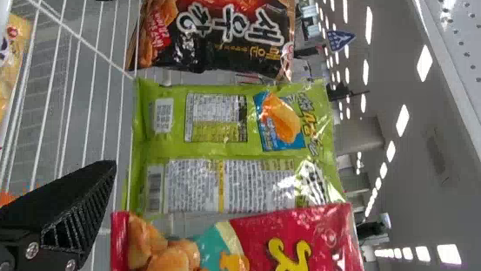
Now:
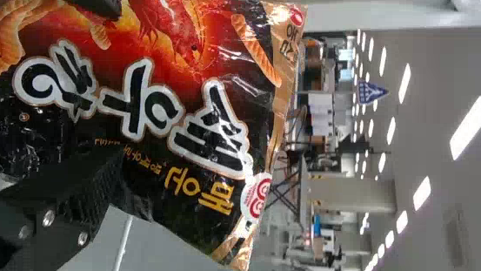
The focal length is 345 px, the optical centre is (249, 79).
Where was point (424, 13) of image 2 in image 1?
out of view
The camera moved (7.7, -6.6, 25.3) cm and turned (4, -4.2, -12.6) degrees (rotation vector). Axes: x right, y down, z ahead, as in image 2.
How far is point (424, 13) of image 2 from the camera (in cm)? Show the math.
In image 1: out of view, so can't triangulate
Depth by eye ≈ 23.8 cm
